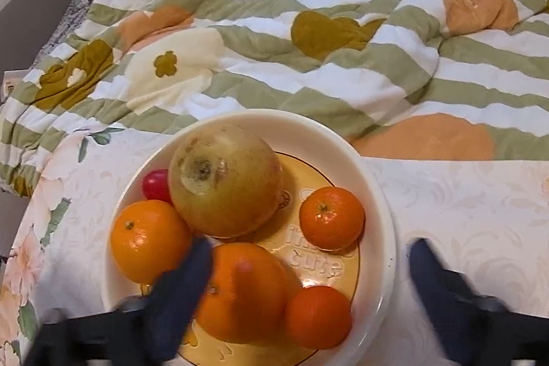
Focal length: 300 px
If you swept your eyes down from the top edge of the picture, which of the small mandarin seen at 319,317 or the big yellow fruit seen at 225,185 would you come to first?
The big yellow fruit
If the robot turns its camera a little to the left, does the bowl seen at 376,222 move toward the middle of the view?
No
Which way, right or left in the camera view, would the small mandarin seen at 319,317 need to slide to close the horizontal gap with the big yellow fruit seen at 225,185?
Left
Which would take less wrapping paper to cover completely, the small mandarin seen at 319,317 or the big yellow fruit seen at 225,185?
The small mandarin
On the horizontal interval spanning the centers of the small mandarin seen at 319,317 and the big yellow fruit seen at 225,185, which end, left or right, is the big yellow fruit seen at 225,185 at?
Left
